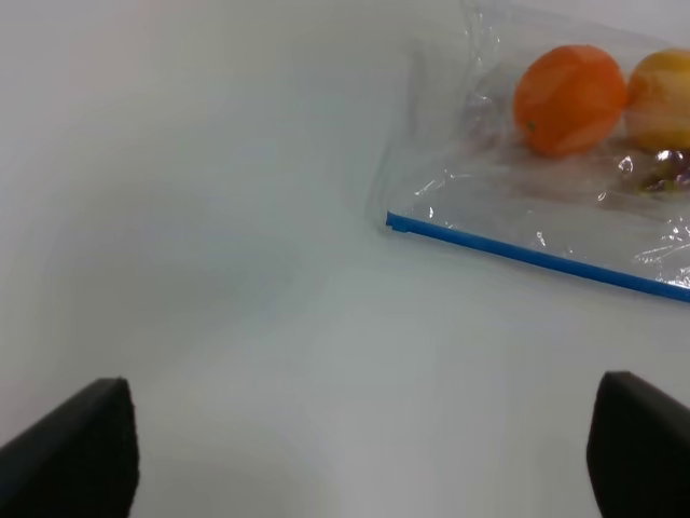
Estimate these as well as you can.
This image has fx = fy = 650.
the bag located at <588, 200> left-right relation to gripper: Right.
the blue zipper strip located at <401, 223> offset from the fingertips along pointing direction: 13.0 inches.
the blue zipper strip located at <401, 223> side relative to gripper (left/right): Right.
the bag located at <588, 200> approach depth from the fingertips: 13.6 inches.
